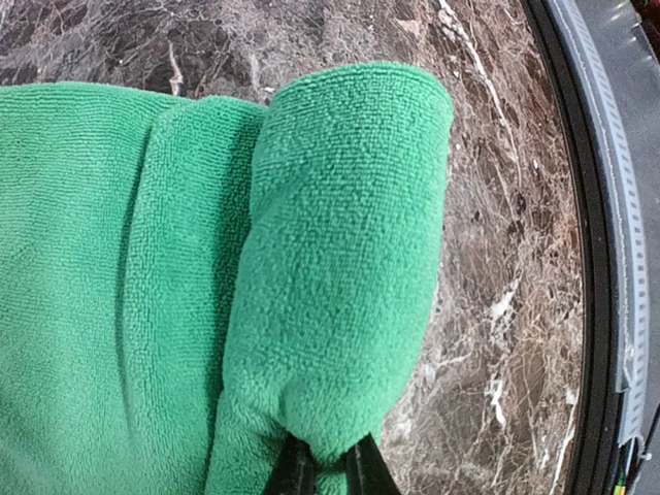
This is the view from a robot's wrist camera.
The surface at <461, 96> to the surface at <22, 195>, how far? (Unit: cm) ~19.8 centimetres
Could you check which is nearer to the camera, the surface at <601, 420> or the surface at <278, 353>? The surface at <278, 353>
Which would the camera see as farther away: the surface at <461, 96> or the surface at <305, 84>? The surface at <461, 96>
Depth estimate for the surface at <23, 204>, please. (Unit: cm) ~8.1 centimetres
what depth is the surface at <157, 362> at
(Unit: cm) ~9.2 centimetres
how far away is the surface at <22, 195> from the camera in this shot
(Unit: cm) ~8.1 centimetres
